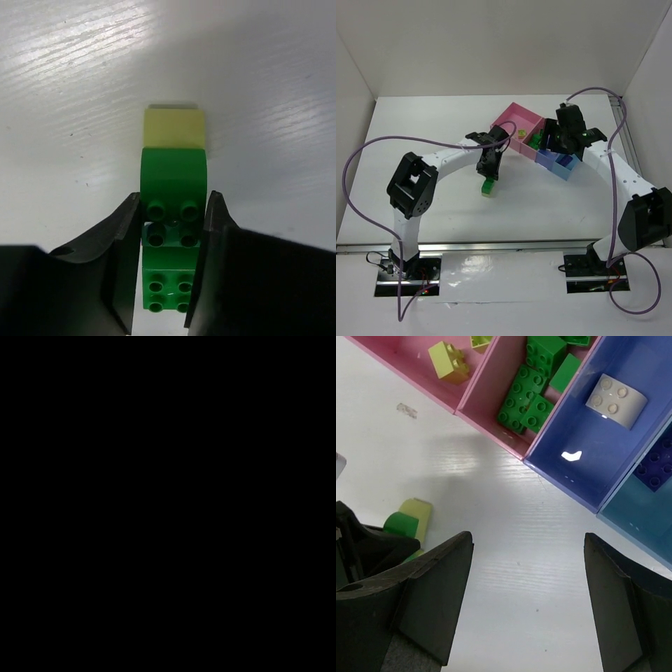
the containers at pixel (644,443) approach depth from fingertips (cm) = 8.8
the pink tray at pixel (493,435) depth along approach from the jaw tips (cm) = 11.0
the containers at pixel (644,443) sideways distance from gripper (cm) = right: 8.6
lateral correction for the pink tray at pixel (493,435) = left
